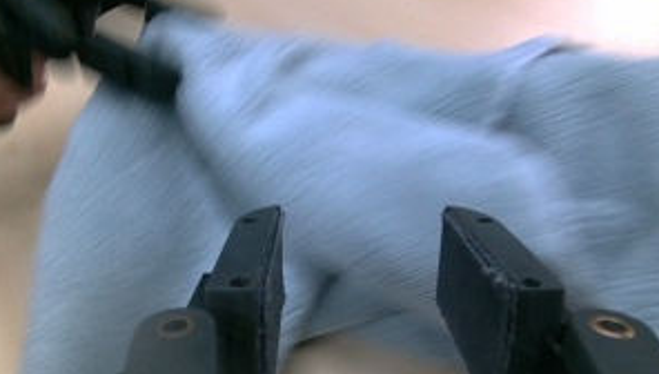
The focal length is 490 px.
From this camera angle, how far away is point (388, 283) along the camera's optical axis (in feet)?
0.602

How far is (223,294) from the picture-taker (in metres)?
0.071

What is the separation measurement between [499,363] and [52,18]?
0.640ft

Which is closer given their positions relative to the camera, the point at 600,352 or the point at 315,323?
the point at 600,352

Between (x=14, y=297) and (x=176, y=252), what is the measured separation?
0.339ft

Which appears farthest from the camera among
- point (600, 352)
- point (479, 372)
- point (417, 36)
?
point (417, 36)

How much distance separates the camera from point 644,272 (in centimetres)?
18.0

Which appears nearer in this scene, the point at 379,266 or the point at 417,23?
the point at 379,266

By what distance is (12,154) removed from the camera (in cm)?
33.6

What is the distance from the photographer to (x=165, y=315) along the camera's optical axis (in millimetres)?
70

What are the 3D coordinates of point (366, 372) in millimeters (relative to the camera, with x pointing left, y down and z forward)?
(-15, 74, 187)

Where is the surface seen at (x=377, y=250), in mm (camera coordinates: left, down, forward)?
(-18, 24, 183)

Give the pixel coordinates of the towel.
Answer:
(470, 159)

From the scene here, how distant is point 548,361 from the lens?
0.070 metres

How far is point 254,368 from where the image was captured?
0.074 metres

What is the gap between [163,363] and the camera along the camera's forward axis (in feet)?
0.194

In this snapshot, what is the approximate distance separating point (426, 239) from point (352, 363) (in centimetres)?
5.9
